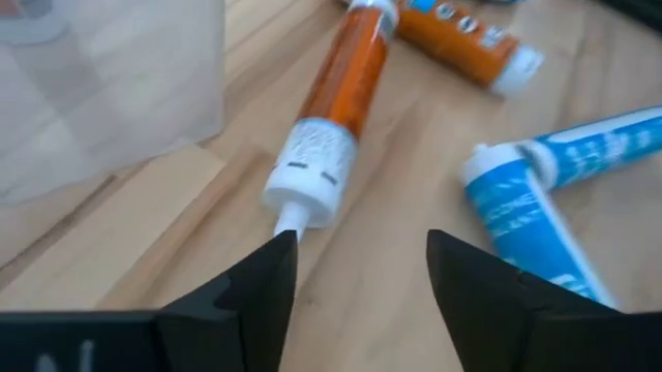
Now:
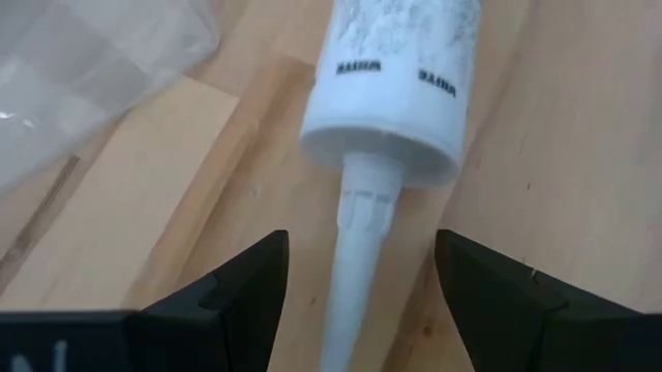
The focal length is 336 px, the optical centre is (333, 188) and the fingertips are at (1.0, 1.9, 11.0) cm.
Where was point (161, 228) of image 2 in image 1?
[164, 228]
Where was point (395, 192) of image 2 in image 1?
[304, 226]
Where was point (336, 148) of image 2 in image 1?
[281, 198]
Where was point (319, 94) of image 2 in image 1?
[277, 172]
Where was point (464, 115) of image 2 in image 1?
[340, 194]
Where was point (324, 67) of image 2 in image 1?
[282, 161]
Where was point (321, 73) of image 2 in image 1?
[280, 163]
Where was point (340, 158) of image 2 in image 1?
[282, 204]
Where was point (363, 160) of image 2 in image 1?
[294, 206]
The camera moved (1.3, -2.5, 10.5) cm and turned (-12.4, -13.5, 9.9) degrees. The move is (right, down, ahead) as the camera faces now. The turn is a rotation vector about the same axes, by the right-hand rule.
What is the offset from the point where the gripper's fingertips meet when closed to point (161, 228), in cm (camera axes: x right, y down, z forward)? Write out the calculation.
In image 1: (164, 228)
Lens distortion: small
Without the rotation = (164, 228) rotated by (12.4, 13.5, -9.9) degrees = (257, 174)
Disparity in x = 257 − 161 = 96 px
Pixels from centre = 257 − 333 = -76 px
Depth = (focal length × move right − pixels from centre × move ahead) / disparity = (336 × 1.3 − (-76) × 10.5) / 96 = (436.8 − (-798)) / 96 = 1234.8 / 96 = 12.9 cm
Right of the camera = (x − centre x) × depth / focal length = (161 − 333) × 12.9 / 336 = -6.6 cm
Down from the camera = (y − centre y) × depth / focal length = (228 − 188) × 12.9 / 336 = 1.5 cm
From the fingertips = (right, down, depth) − fingertips = (-6.6, 1.5, 12.9) − (1.0, 1.9, 11.0) = (-7.6, -0.4, 1.9) cm
Between the fingers? no
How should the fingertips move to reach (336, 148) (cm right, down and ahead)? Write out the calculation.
In image 1: (281, 198)
Lens distortion: small
Without the rotation = (281, 198) rotated by (12.4, 13.5, -9.9) degrees = (357, 127)
Disparity in x = 357 − 336 = 21 px
Pixels from centre = 357 − 333 = 24 px
Depth = (focal length × move right − pixels from centre × move ahead) / disparity = (336 × 1.3 − 24 × 10.5) / 21 = (436.8 − 252) / 21 = 184.8 / 21 = 8.8 cm
Right of the camera = (x − centre x) × depth / focal length = (336 − 333) × 8.8 / 336 = 0.1 cm
Down from the camera = (y − centre y) × depth / focal length = (148 − 188) × 8.8 / 336 = -1.0 cm
From the fingertips = (right, down, depth) − fingertips = (0.1, -1.0, 8.8) − (1.0, 1.9, 11.0) = (-0.9, -2.9, -2.2) cm
Between the fingers? no
